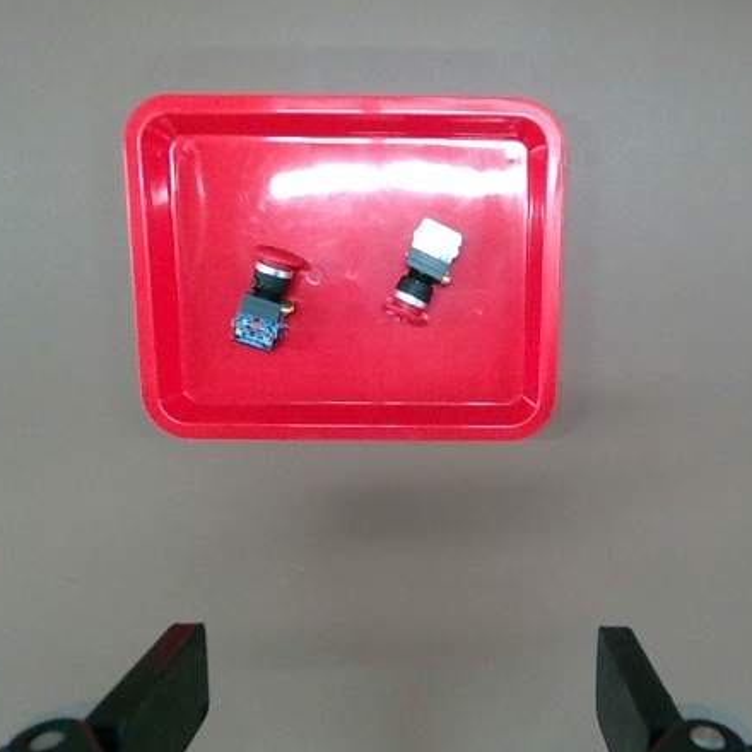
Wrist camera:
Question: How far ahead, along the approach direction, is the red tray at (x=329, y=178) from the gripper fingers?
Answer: 38.0cm forward.

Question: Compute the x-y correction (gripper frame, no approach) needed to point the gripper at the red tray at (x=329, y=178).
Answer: 8.4cm left, then 19.8cm up.

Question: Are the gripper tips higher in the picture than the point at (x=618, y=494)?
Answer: No.

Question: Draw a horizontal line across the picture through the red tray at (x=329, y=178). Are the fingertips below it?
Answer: Yes.

